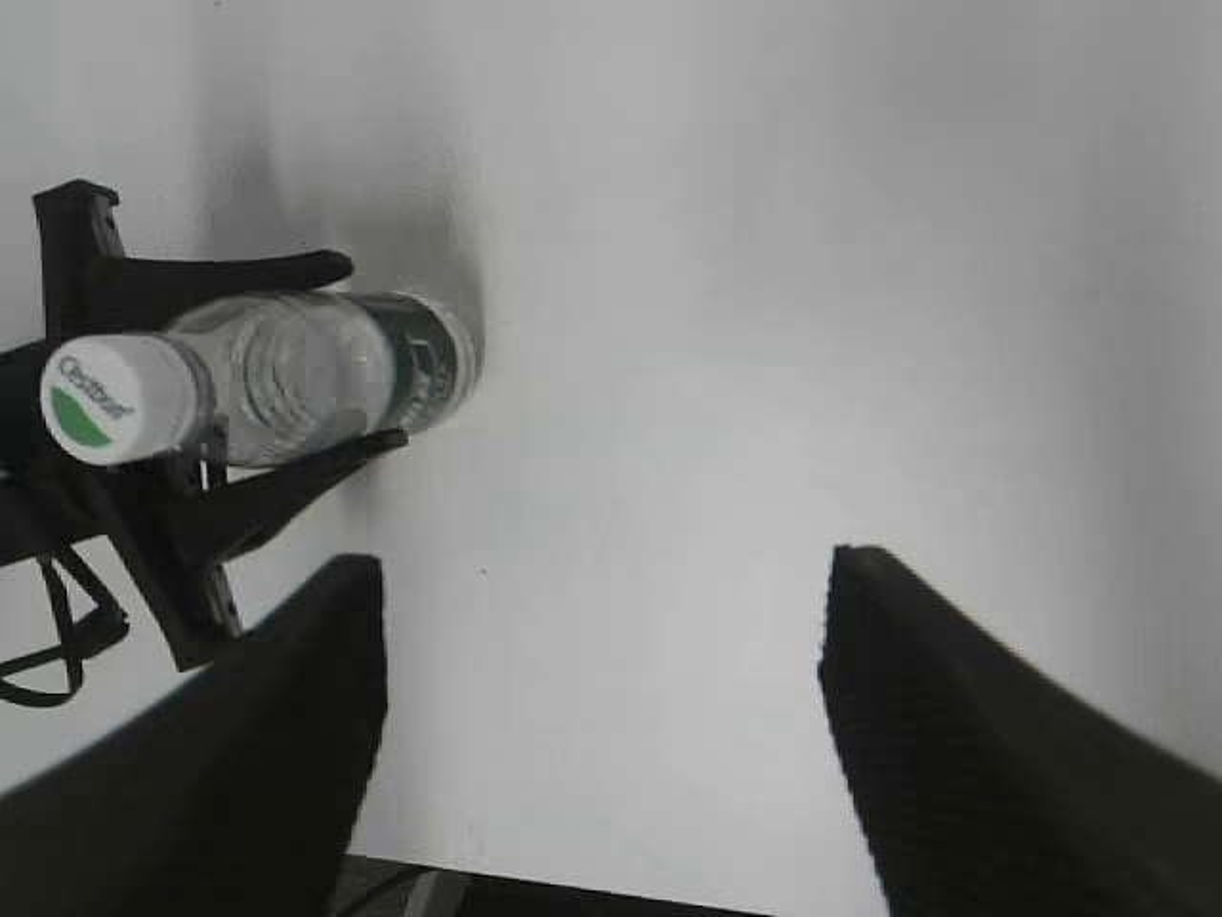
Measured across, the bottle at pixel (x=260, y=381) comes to 2 in.
